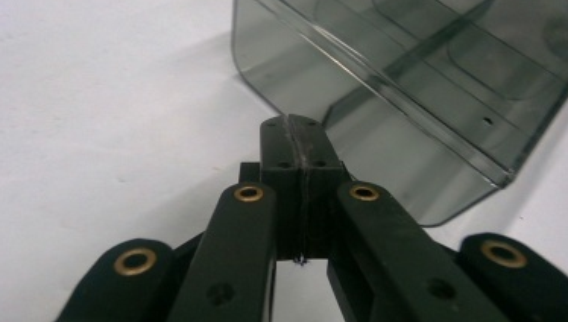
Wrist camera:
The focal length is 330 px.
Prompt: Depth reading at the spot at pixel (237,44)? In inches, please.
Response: 6.0

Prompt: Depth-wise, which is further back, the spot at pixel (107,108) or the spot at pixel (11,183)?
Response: spot at pixel (107,108)

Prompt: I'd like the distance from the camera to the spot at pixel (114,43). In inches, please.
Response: 6.4

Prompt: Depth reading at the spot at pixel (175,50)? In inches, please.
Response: 6.6

